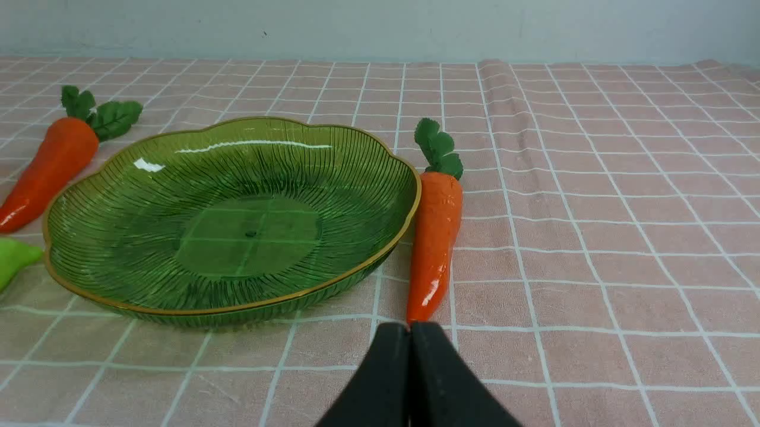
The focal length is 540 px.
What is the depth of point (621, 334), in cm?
31.5
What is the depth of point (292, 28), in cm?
71.8
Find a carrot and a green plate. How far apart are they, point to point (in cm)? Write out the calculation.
Carrot: pixel (439, 212), depth ≈ 36.9 cm
Green plate: pixel (241, 215), depth ≈ 42.2 cm
Gap across the image ≈ 15.1 cm
Depth gap = 42.2 − 36.9 = 5.3 cm
Total distance = √(gap across the image² + depth gap²) = √(15.1² + 5.3²) = 16.0 cm
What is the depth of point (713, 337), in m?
0.31
